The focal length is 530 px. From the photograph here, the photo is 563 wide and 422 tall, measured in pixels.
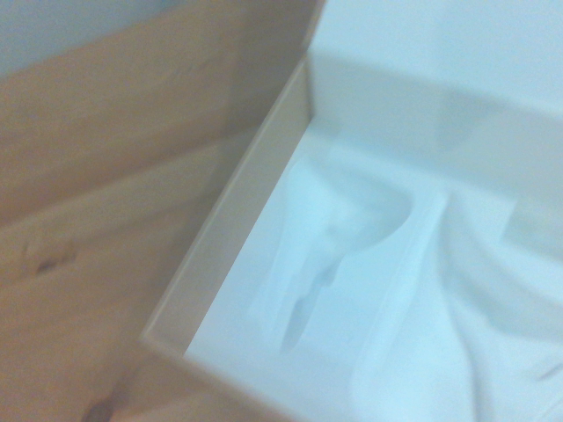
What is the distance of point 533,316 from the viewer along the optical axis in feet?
1.270

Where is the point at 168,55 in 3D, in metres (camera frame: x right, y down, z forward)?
(-0.111, -0.163, 0.539)

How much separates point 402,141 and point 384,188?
0.140 ft

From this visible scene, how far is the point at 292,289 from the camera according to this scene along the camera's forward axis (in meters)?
0.427

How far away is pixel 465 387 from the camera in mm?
376

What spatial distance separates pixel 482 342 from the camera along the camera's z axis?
38.7 cm

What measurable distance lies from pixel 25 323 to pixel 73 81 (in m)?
0.254

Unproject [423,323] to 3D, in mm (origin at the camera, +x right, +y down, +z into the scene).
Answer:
(108, 79, 398)

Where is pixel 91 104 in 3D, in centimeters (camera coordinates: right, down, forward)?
(-19.0, -11.5, 54.3)

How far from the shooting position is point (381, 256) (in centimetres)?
42.3

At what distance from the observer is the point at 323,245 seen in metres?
0.436

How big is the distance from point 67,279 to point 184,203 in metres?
0.121

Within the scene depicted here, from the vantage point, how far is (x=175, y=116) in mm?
510

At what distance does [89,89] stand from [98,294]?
8.76 inches

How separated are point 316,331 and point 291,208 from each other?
4.19 inches

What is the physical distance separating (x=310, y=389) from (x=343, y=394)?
0.079 feet

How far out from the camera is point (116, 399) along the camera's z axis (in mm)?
420

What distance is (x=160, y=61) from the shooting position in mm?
539
